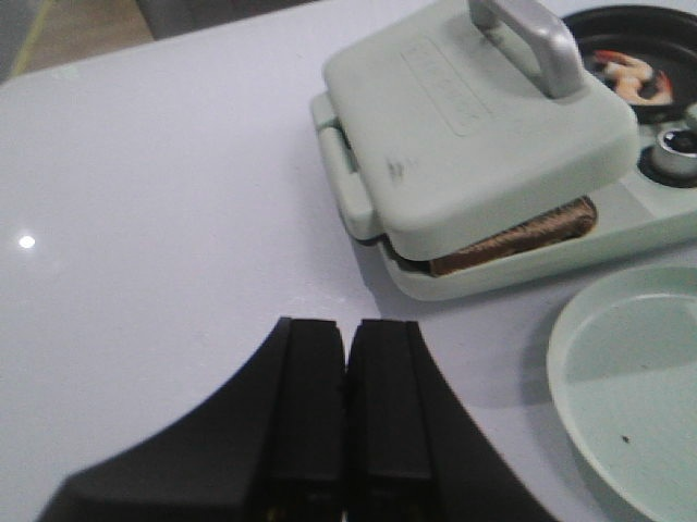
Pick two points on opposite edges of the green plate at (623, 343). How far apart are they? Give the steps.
True size ~ 14.7 cm
Edge pixels: (622, 272), (622, 496)
Size in pixels = 496 - 272 = 224 px
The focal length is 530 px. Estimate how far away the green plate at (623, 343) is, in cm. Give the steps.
Depth = focal length * true size / size in pixels = 530 * 14.7 / 224 = 34.8 cm
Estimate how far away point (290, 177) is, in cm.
53.4
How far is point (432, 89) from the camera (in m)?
0.392
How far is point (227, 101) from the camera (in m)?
0.656
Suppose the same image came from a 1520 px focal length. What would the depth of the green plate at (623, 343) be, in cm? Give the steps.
Depth = focal length * true size / size in pixels = 1520 * 14.7 / 224 = 99.8 cm
